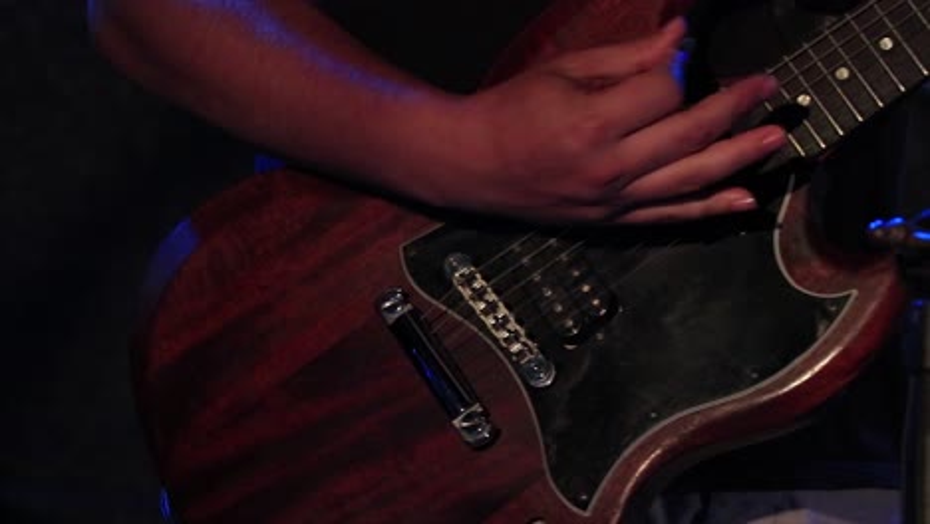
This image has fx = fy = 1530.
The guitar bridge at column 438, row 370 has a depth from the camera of 34.9 inches.
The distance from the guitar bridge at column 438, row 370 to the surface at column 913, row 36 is 12.6 inches.
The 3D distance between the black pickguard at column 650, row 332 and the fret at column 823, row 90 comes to 6.5 inches.
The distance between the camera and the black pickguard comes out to 34.0 inches.
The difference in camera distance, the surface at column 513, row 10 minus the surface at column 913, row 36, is 6.6 inches.
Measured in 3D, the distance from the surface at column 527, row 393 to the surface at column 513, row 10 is 9.7 inches.
